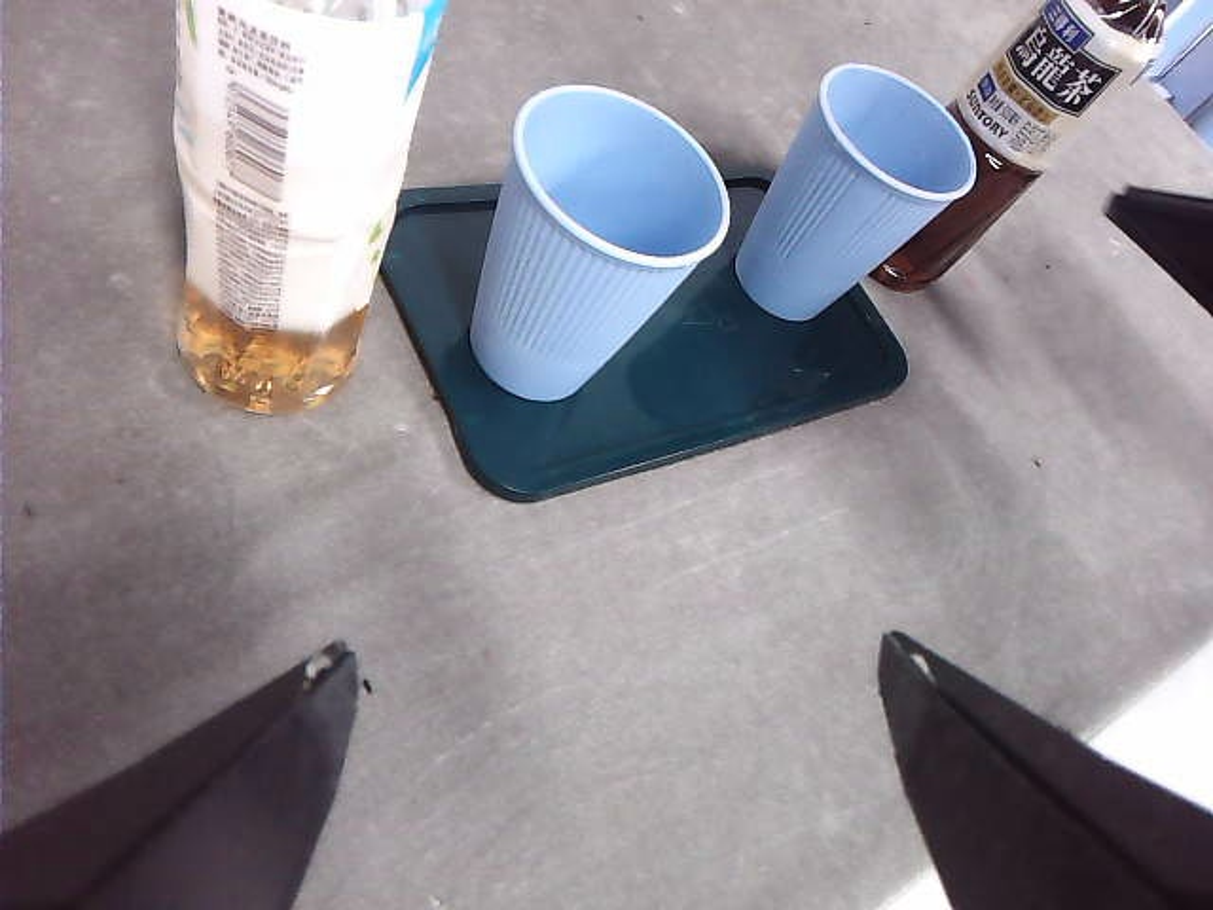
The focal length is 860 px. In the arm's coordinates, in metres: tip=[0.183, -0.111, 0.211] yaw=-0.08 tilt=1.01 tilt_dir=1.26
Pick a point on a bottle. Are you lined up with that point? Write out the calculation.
Bottle: at (1081, 48)
Going straight down, the gripper lands at: (414, 886)
Error right in the picture: about 0.225 m
Error up in the picture: about 0.324 m
Picture right, in the arm's axes = (cos(yaw), sin(yaw)) = (cos(-0.08), sin(-0.08)) = (0.997, -0.080)
Picture up, in the arm's axes = (-sin(yaw), cos(yaw)) = (0.080, 0.997)
Move = error right * picture right + error up * picture up = 0.225 * (0.997, -0.080) + 0.324 * (0.080, 0.997) = (0.250, 0.305) m
Goal = tip + move = (0.183, -0.111) + (0.250, 0.305) = (0.433, 0.194) m
Distance to move = sqrt(0.250^2 + 0.305^2) = 0.394 m
Lined up (within 0.02 m)? 0.394 >= 0.02, so no
